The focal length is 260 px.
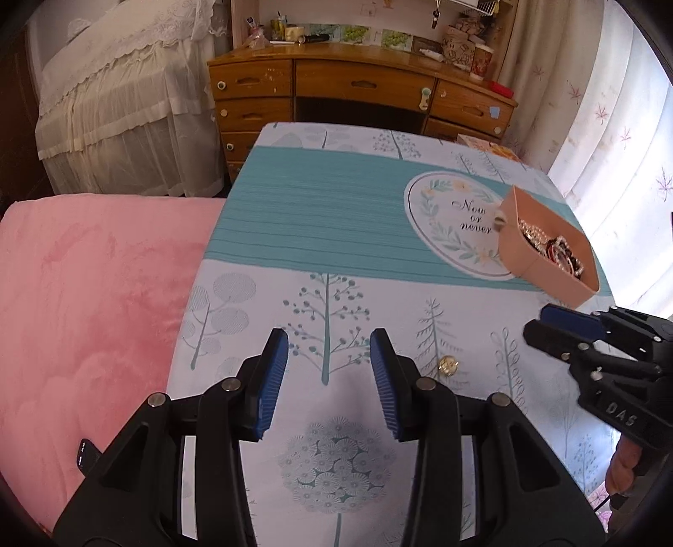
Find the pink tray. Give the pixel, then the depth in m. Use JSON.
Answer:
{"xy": [543, 260], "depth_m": 0.225}

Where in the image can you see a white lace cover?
(123,105)

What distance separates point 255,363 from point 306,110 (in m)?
0.97

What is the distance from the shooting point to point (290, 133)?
0.41 metres

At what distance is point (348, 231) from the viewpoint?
0.29m

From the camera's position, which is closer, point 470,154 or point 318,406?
point 318,406

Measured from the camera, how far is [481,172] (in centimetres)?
39.4

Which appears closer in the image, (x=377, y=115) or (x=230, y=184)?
(x=377, y=115)

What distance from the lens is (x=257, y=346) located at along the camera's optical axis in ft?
0.69

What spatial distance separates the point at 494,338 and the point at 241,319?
25.0cm

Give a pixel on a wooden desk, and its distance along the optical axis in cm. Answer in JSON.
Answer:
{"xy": [361, 96], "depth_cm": 77.3}

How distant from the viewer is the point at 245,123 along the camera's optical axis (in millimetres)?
895

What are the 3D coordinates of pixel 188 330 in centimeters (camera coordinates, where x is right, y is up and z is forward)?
(-13.2, -6.2, 21.1)

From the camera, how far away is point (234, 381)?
0.08m

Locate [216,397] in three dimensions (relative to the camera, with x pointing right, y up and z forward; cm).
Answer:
(-3.6, -4.3, 6.9)

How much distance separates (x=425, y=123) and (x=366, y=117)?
224mm

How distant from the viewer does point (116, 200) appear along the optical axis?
489 mm

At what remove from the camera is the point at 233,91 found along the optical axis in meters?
0.77

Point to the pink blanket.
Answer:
(91,302)

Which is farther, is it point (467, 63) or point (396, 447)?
point (467, 63)

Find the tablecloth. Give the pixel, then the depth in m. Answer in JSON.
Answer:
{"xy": [319, 235], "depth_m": 0.282}

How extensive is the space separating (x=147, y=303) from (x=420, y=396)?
43.3 cm
